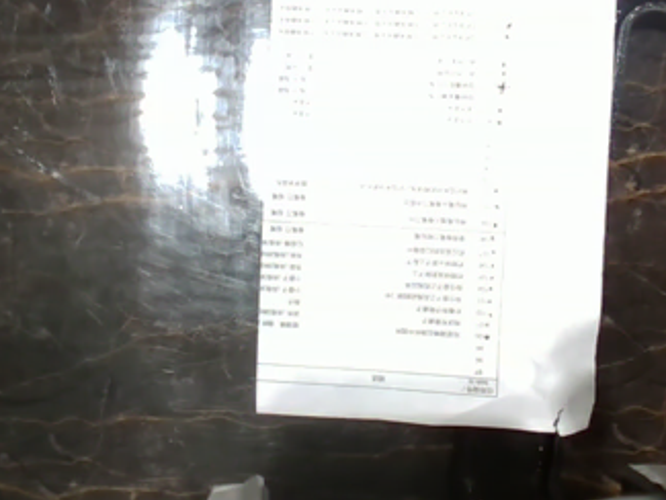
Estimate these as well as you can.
Question: Camera distance of the point at column 621, row 80? Use a full sentence.
Answer: The point at column 621, row 80 is at a depth of 43.0 centimetres.

Question: Give the depth of the point at column 580, row 343 relative to the camera. Use a full sentence.
Answer: The depth of the point at column 580, row 343 is 41.4 centimetres.

Question: what is distance of the point at column 91, row 121 to the camera
Use a full sentence.
Answer: Relative to the camera, the point at column 91, row 121 sits at a depth of 41.8 centimetres.

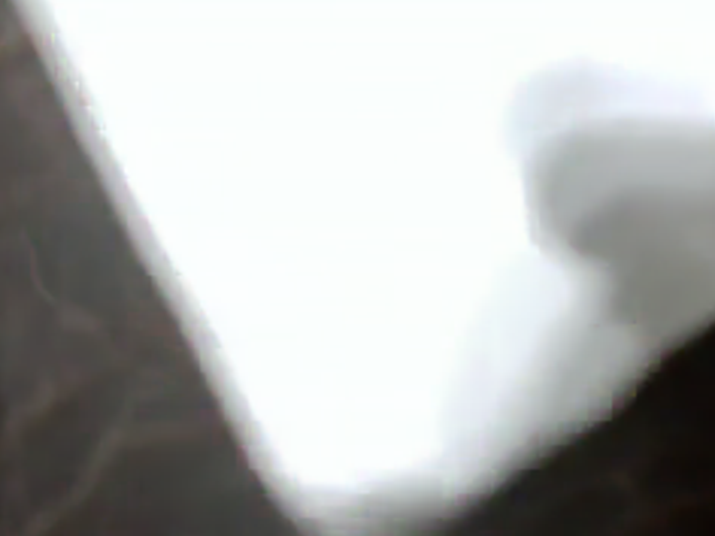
Question: Camera distance of the point at column 598, row 119? Use a full sentence.
Answer: The point at column 598, row 119 is at a depth of 31.9 centimetres.

Question: Give the depth of the point at column 262, row 49 relative to the camera. Use a full sentence.
Answer: The depth of the point at column 262, row 49 is 32.3 centimetres.

Question: what is distance of the point at column 259, row 77 to the camera
Use a full sentence.
Answer: Relative to the camera, the point at column 259, row 77 sits at a depth of 32.5 centimetres.

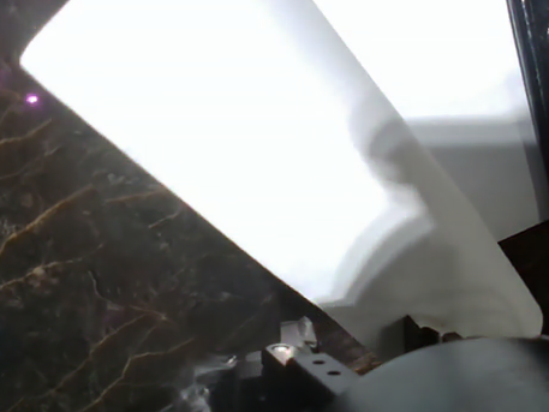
Question: Camera distance of the point at column 95, row 171? Use a full sentence.
Answer: The point at column 95, row 171 is at a depth of 30.1 centimetres.

Question: Give the depth of the point at column 490, row 177 relative to the camera. Use a full sentence.
Answer: The depth of the point at column 490, row 177 is 27.3 centimetres.

Question: what is distance of the point at column 451, row 133 to the camera
Use a full sentence.
Answer: Relative to the camera, the point at column 451, row 133 sits at a depth of 27.0 centimetres.

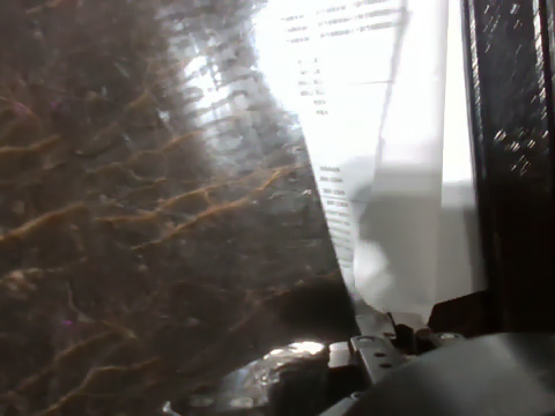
Question: Camera distance of the point at column 483, row 307? Use a full sentence.
Answer: The point at column 483, row 307 is at a depth of 30.9 centimetres.

Question: Give the depth of the point at column 13, row 109 relative to the camera. Use a full sentence.
Answer: The depth of the point at column 13, row 109 is 31.6 centimetres.

Question: what is distance of the point at column 474, row 52 to the camera
Use a full sentence.
Answer: Relative to the camera, the point at column 474, row 52 sits at a depth of 27.9 centimetres.

